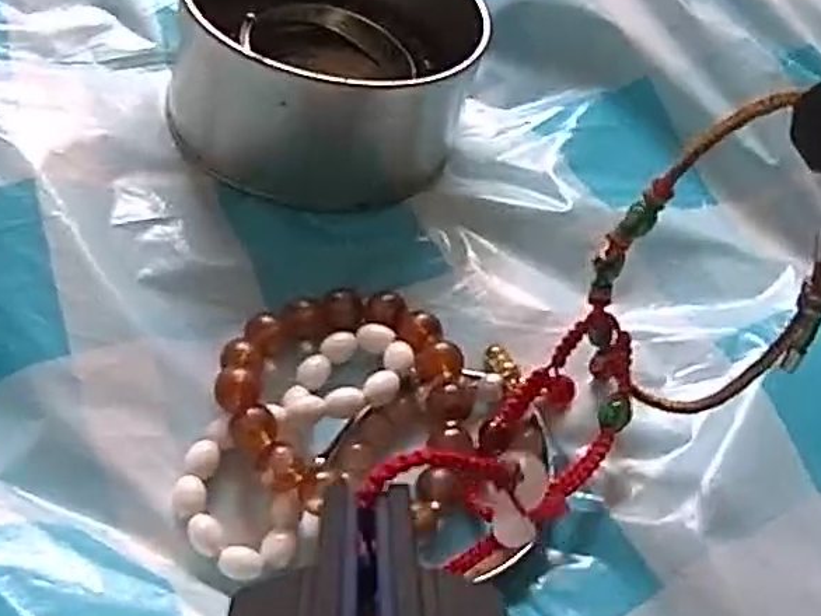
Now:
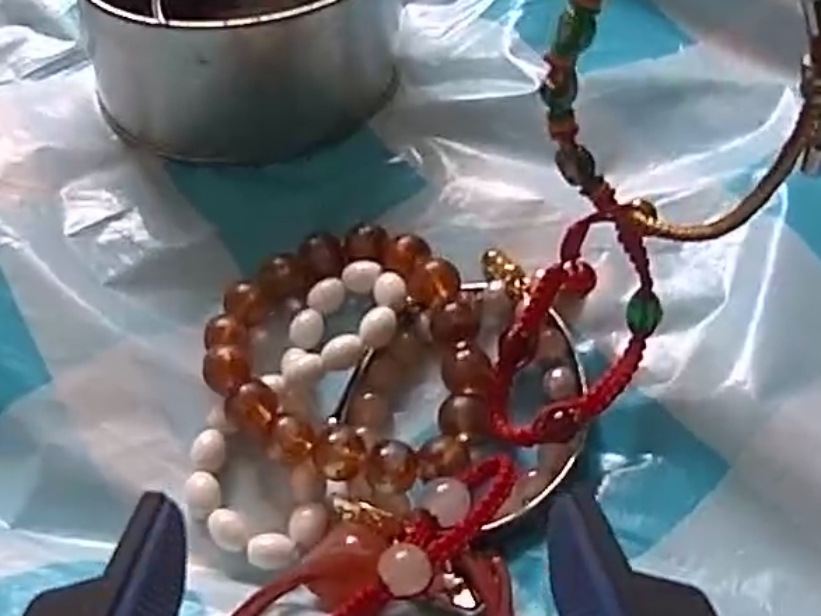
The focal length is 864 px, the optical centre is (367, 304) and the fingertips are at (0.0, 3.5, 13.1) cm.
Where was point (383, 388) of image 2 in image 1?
[372, 443]
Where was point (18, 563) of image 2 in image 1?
[7, 514]
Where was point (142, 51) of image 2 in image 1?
[227, 76]
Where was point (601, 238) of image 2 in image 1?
[587, 356]
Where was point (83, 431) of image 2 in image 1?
[89, 411]
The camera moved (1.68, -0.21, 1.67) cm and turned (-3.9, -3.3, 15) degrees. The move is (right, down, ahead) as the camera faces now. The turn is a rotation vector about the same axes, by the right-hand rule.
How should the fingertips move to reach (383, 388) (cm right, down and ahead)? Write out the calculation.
In image 1: (372, 443)
Lens distortion: small
With the camera's turn undone = (372, 443) rotated by (3.9, 3.3, -15) degrees = (449, 372)
Disparity in x = 449 - 383 = 66 px
Pixels from centre = 449 - 367 = 82 px
Depth = (focal length × move right - pixels from centre × move ahead) / disparity = (864 × 1.68 - 82 × 1.67) / 66 = (1451.52 - 136.94) / 66 = 1314.58 / 66 = 19.9 cm
Right of the camera = (x - centre x) × depth / focal length = (383 - 367) × 19.9 / 864 = 0.4 cm
Down from the camera = (y - centre y) × depth / focal length = (388 - 304) × 19.9 / 864 = 1.9 cm
From the fingertips = (right, down, depth) - fingertips = (0.4, 1.9, 19.9) - (0.0, 3.5, 13.1) = (0.4, -1.6, 6.8) cm
Between the fingers? no
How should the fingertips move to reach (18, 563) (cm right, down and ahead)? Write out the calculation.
In image 1: (7, 514)
Lens distortion: large, but it has little effect on this depth
With the camera's turn undone = (7, 514) rotated by (3.9, 3.3, -15) degrees = (125, 526)
Disparity in x = 125 - 18 = 107 px
Pixels from centre = 125 - 367 = -242 px
Depth = (focal length × move right - pixels from centre × move ahead) / disparity = (864 × 1.68 - (-242) × 1.67) / 107 = (1451.52 - (-404.14)) / 107 = 1855.66 / 107 = 17.3 cm
Right of the camera ≈ -7.7 cm
Down from the camera ≈ 5.7 cm
From the fingertips = (right, down, depth) - fingertips = (-7.7, 5.7, 17.3) - (0.0, 3.5, 13.1) = (-7.7, 2.2, 4.2) cm
Between the fingers? no
